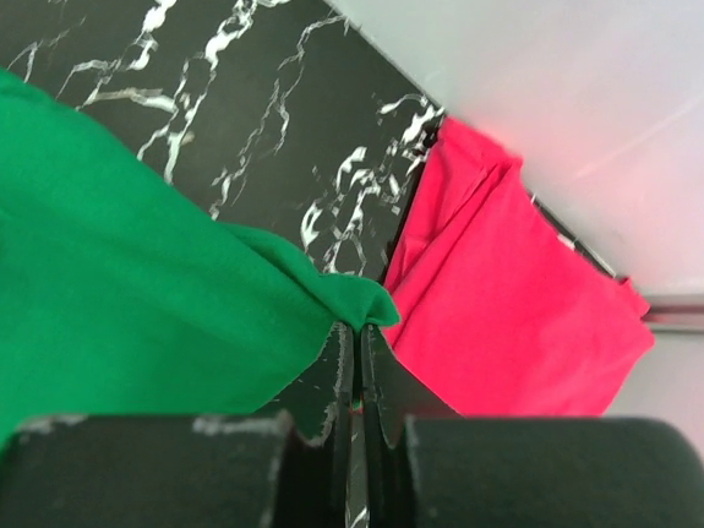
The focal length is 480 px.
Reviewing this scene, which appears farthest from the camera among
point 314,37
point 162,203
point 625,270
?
point 625,270

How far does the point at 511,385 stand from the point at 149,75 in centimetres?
28.5

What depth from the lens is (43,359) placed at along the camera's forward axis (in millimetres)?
218

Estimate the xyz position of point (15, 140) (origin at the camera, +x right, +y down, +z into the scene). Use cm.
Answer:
(-14.2, -5.2, 20.3)

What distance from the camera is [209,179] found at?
0.27m

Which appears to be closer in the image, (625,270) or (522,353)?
(522,353)

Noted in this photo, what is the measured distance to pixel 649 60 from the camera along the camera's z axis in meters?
0.25

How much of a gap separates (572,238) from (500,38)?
0.20 meters

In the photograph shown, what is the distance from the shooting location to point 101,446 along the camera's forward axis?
3.3 cm

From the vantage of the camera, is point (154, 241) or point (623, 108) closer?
point (154, 241)

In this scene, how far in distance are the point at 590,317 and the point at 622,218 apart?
84 millimetres

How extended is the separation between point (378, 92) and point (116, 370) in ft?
0.77

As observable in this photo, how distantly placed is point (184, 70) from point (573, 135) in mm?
249

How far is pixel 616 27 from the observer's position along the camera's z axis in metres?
0.25

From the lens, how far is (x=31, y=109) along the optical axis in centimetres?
20.4

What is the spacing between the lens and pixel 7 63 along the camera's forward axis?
0.750 feet

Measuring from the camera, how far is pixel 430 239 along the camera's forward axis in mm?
324

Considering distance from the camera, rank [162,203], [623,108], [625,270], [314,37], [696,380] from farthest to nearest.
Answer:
[625,270] → [696,380] → [314,37] → [623,108] → [162,203]

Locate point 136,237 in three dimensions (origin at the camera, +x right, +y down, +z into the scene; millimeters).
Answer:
(-93, -12, 209)

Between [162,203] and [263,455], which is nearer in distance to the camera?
[263,455]

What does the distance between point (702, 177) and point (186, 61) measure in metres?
0.32

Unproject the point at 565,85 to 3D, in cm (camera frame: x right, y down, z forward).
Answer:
(13.0, -11.0, 29.0)

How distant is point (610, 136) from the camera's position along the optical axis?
30.7 cm
